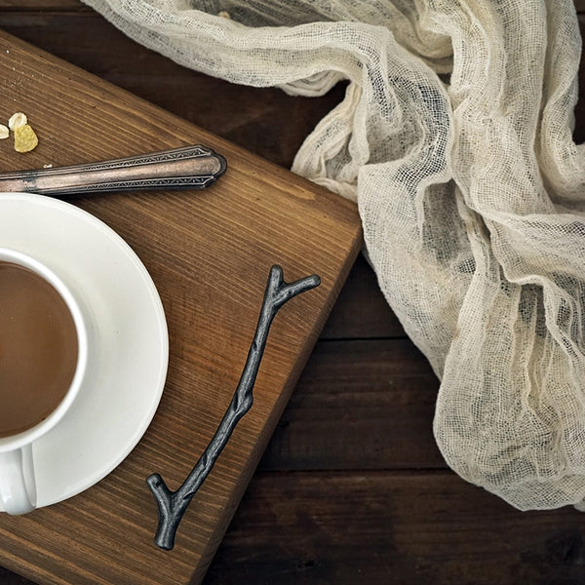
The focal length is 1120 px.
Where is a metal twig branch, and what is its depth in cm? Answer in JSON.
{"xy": [232, 413], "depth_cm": 54.3}
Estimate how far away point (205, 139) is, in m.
0.612
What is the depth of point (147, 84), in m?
0.675
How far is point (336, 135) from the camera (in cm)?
65.1
